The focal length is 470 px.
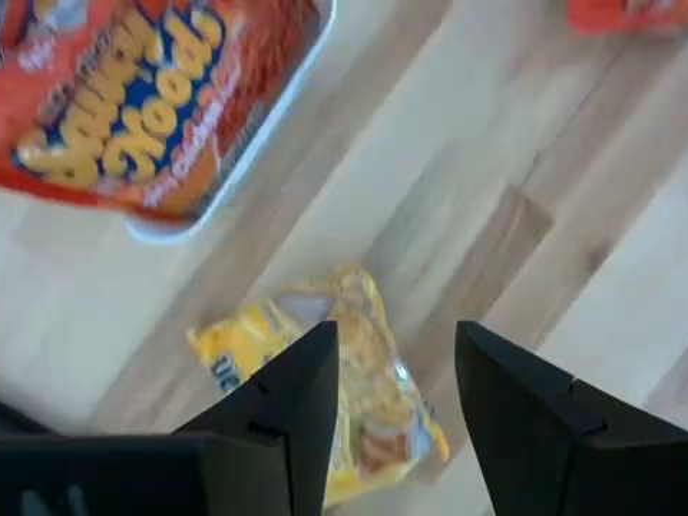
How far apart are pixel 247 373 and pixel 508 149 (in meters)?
0.205

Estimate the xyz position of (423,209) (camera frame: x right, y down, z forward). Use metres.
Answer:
(0.049, -0.029, 0.286)

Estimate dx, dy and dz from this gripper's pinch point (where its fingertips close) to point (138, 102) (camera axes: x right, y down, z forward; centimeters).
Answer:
(-9.1, -8.0, 7.0)

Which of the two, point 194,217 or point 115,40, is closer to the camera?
point 115,40

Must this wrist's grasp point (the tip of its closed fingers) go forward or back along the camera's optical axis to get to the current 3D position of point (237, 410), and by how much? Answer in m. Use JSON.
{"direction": "back", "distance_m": 0.044}

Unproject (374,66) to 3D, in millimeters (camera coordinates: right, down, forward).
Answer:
(18, -113, 274)

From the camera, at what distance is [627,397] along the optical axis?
310 millimetres

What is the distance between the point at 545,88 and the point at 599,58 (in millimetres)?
39

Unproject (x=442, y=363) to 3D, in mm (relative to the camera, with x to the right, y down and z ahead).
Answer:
(64, 68, 299)

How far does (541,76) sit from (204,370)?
0.904 ft

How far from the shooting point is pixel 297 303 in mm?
262

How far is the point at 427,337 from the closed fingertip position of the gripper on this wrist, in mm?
194

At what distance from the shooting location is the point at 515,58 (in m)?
0.278

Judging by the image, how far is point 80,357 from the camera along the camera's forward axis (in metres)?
0.283

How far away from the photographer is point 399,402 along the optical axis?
0.260m

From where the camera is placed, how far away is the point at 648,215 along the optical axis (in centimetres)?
29.6

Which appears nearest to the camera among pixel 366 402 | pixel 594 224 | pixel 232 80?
pixel 232 80

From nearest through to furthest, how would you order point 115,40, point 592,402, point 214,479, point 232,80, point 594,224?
point 214,479 → point 592,402 → point 115,40 → point 232,80 → point 594,224

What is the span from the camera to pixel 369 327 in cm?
26.1

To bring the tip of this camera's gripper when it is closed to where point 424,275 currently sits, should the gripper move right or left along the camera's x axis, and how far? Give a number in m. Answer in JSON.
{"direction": "right", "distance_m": 0.039}

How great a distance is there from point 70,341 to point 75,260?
5.0cm

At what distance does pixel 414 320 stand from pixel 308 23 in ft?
0.586

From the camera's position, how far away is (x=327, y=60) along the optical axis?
0.272 m

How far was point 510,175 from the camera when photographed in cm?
28.7

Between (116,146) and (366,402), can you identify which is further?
(366,402)

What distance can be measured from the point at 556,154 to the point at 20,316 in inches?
13.39
